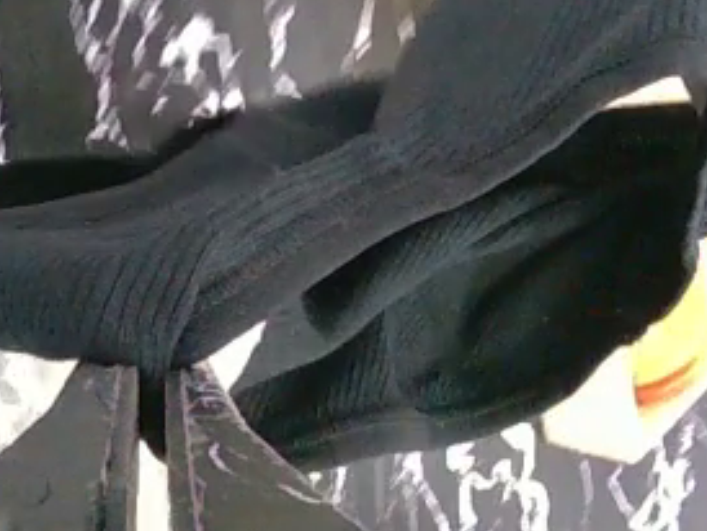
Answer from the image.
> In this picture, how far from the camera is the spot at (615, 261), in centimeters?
19.7 cm
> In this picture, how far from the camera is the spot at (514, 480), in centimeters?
54.7 cm
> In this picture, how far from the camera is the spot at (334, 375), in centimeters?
19.0 cm
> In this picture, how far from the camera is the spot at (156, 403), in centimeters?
10.9 cm
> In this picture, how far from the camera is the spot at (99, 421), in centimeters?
10.0 cm
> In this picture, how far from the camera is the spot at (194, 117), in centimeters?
37.8 cm
